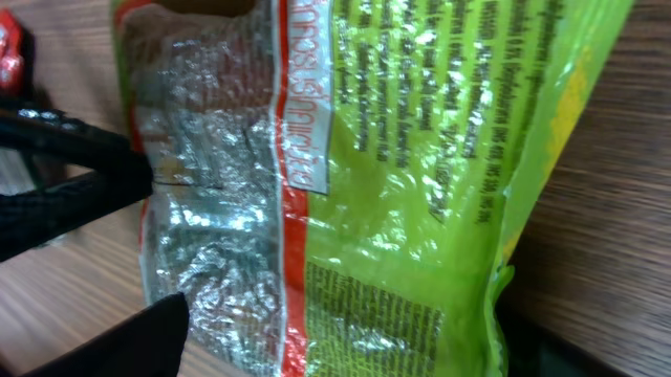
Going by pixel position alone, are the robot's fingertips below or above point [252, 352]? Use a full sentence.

In the shot, the robot's fingertips are above point [252, 352].

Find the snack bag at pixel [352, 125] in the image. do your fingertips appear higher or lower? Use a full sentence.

The fingertips are lower in the image.

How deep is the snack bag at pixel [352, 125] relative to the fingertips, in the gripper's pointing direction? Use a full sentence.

The fingertips would draw even with the snack bag at pixel [352, 125] after a forward move of 14 millimeters.

